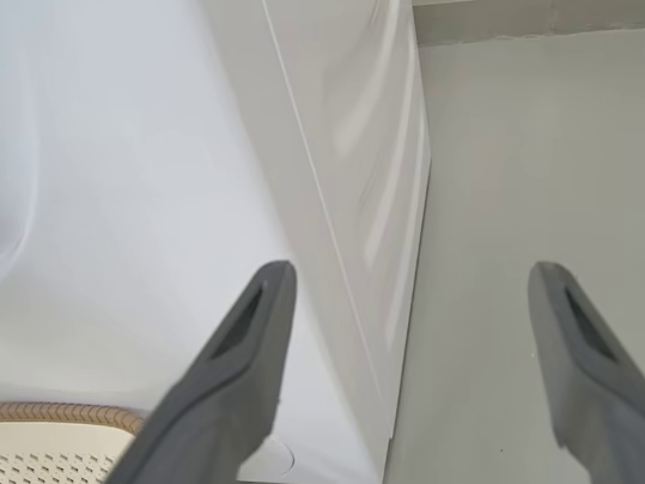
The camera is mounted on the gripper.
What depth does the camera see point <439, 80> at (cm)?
91.0 cm
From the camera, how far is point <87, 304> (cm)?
33.4 cm
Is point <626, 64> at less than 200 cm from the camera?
Yes
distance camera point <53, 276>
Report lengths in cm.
32.0 cm
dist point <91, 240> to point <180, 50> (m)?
0.123 m
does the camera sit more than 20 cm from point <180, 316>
Yes
